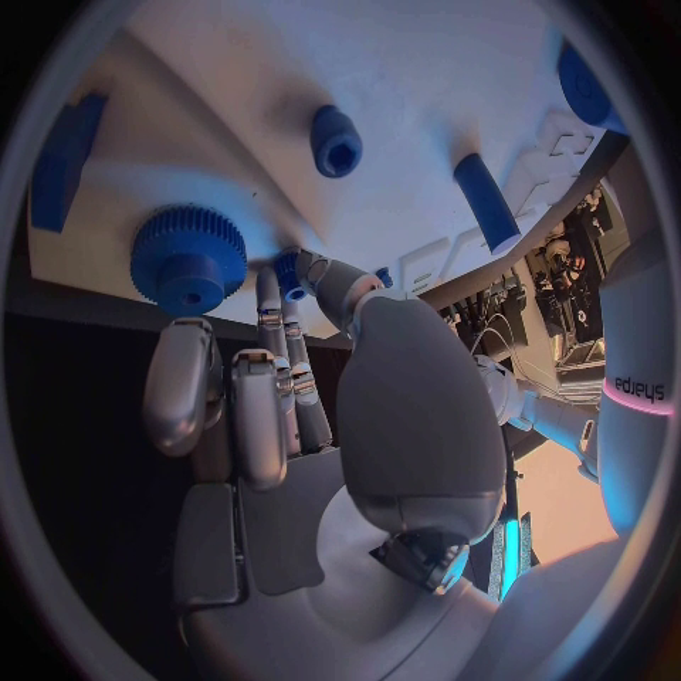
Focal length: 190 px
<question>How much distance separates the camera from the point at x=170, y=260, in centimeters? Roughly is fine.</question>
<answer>about 6 cm</answer>
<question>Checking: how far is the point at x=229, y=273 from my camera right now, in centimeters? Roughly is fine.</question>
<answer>about 9 cm</answer>
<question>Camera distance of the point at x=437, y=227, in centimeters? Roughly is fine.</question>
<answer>about 13 cm</answer>
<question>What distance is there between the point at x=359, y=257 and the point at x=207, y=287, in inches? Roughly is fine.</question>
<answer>about 4 in</answer>
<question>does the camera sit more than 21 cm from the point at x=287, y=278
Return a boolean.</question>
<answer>false</answer>
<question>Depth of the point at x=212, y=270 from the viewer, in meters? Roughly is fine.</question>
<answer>about 0.07 m</answer>
